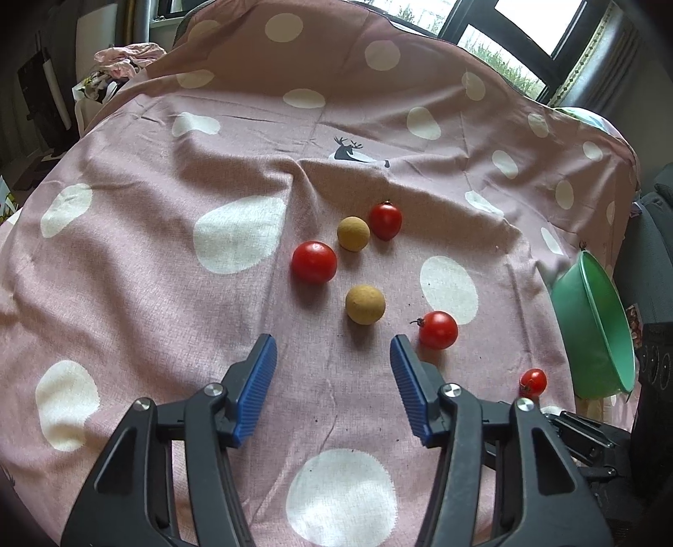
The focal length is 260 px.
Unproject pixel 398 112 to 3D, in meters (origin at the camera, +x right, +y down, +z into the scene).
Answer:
(0.096, -0.254, 0.338)

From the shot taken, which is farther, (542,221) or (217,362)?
(542,221)

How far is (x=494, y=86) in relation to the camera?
1.216 ft

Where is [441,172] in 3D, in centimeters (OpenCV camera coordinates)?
(14.3, -14.1, 31.3)

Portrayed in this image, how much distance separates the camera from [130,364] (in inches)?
4.26

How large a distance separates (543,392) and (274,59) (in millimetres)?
588

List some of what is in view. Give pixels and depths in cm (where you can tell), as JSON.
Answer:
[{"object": "bowl", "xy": [597, 320]}, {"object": "small tomato", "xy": [533, 382], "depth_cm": 16.0}, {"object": "cloth", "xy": [168, 253], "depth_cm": 14.7}]

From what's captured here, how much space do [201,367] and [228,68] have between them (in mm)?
460

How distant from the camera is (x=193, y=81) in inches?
11.03

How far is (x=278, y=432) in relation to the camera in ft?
0.375

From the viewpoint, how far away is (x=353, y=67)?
1.125ft

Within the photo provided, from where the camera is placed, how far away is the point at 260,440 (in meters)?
0.106

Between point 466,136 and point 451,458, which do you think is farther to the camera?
point 466,136

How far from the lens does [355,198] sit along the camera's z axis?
220mm

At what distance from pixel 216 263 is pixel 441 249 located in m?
0.200

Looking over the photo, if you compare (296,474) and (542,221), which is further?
(542,221)

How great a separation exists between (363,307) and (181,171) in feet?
0.647

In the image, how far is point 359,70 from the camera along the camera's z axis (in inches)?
13.63
